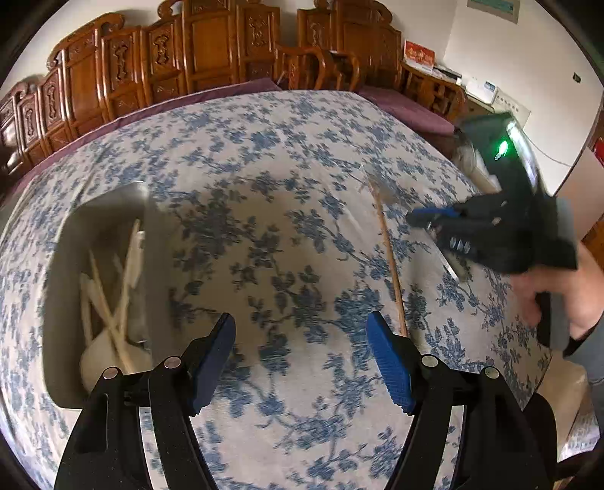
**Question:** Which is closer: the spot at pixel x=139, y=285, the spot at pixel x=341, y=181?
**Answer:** spot at pixel x=139, y=285

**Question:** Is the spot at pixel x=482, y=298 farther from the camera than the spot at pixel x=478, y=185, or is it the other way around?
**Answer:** spot at pixel x=478, y=185

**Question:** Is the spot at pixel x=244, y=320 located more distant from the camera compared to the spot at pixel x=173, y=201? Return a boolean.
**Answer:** false

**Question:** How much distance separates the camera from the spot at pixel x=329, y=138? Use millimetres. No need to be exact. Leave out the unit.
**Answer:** 358

